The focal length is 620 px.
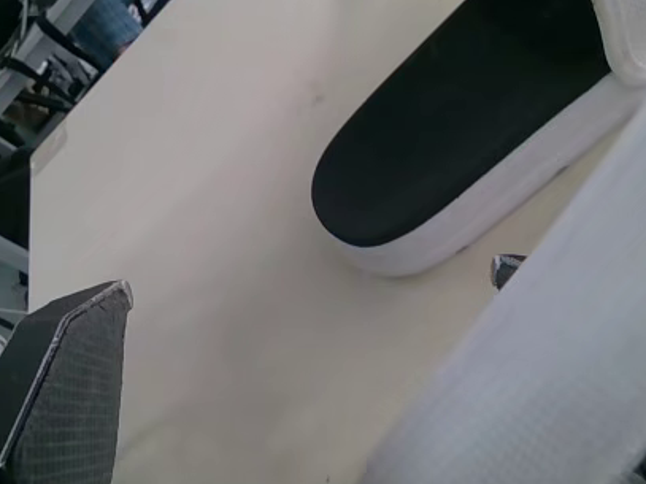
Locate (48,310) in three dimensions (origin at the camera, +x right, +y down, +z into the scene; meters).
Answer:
(-0.038, 0.010, 0.082)

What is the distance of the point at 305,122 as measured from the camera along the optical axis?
0.349 meters

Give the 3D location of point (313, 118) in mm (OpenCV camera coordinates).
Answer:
(-6, -69, 347)

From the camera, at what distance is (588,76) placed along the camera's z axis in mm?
202

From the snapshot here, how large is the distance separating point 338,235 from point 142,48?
474 millimetres

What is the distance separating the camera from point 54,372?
6.8 centimetres

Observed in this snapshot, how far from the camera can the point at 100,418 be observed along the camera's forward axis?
3.27 inches

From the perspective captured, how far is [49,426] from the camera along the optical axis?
0.065m

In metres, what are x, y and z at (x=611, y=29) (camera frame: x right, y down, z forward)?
(0.084, -0.062, 0.187)

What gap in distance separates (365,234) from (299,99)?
0.164m

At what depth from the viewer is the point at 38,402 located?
0.208 ft

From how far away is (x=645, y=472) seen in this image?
0.074 m

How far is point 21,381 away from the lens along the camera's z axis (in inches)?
2.56

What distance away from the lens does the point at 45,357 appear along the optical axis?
0.068 m
